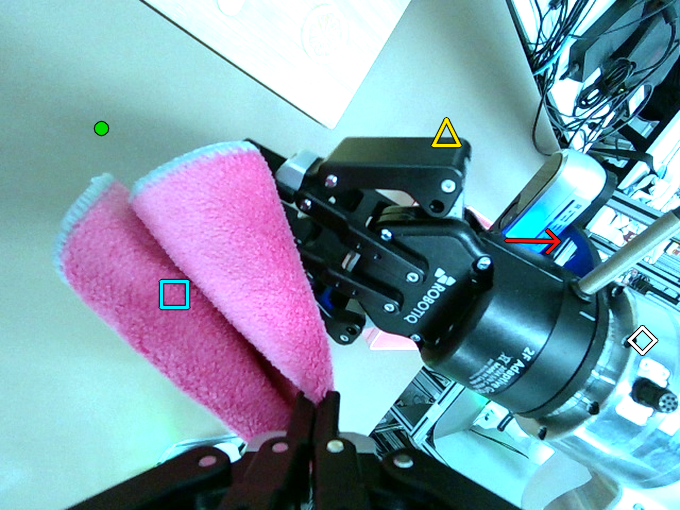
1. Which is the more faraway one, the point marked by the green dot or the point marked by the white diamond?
the point marked by the green dot
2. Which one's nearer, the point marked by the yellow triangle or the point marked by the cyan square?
the point marked by the cyan square
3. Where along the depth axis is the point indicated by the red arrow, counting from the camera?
25.0 centimetres
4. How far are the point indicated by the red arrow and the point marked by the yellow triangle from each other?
55.1 centimetres
